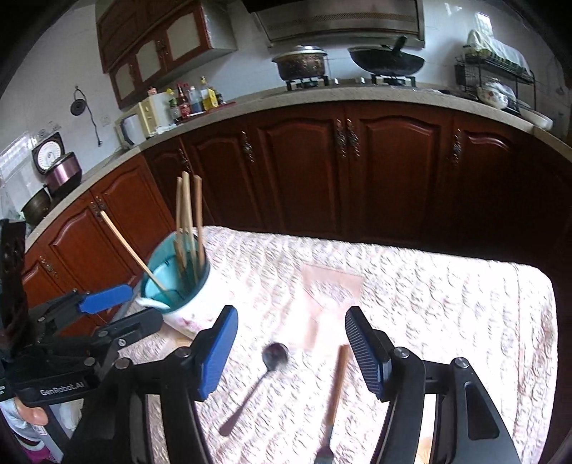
viewer distance to pixel <360, 294>: 31.4 centimetres
pixel <251, 117>-pixel <429, 100> closer to camera: pixel <429, 100>
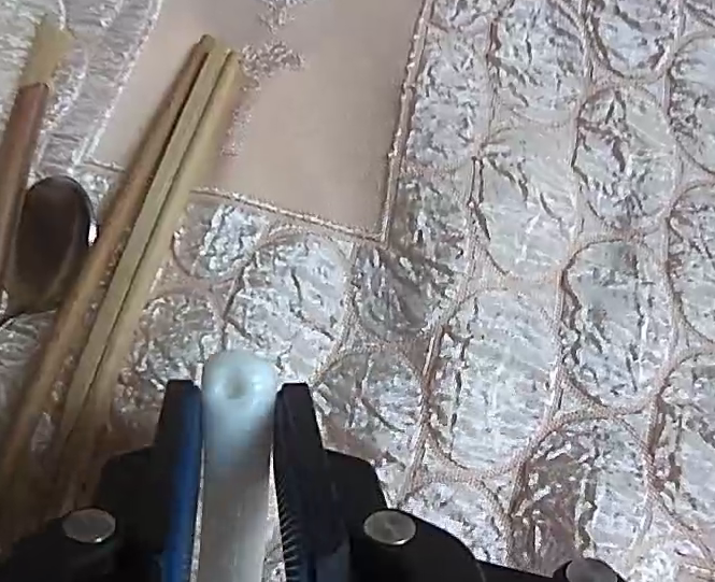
viewer distance to pixel <401, 338>: 16.3 centimetres
pixel <224, 471>-pixel <690, 116> closer to camera: pixel <224, 471>
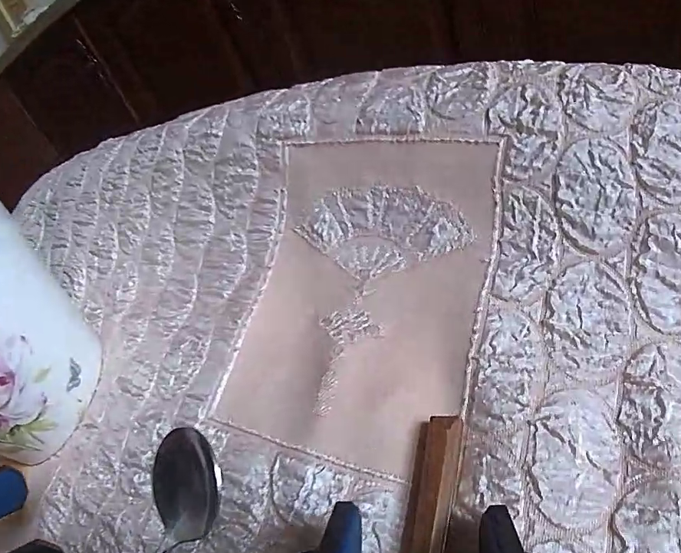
viewer distance to pixel <361, 499>: 13.2 centimetres
pixel <376, 248>-pixel <533, 305> closer to camera: pixel <533, 305>
